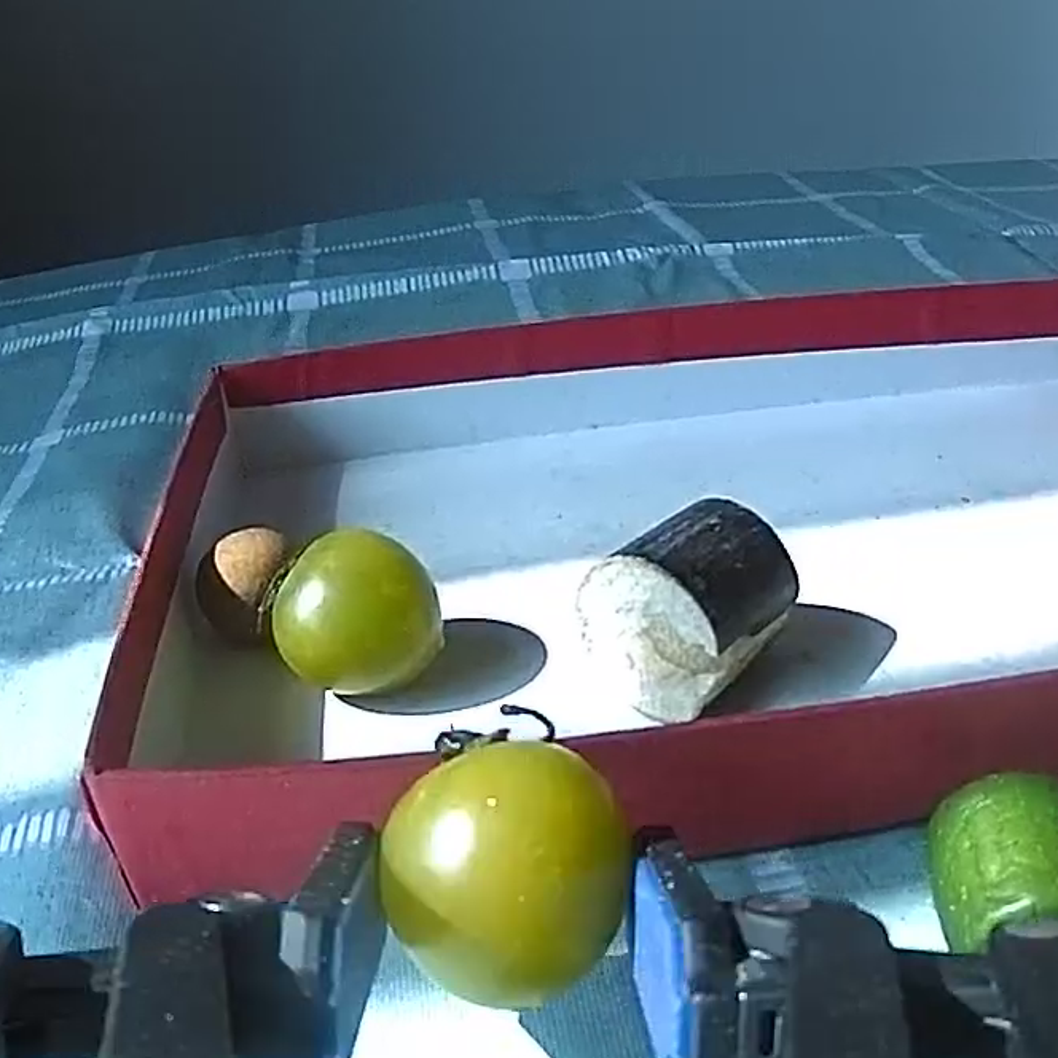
Input: At which pixel can you see a red tray, and how far away, in inches?
Output: column 797, row 787, 7.6 in
Input: Give the pixel coordinates of a green tomato.
Output: column 504, row 870
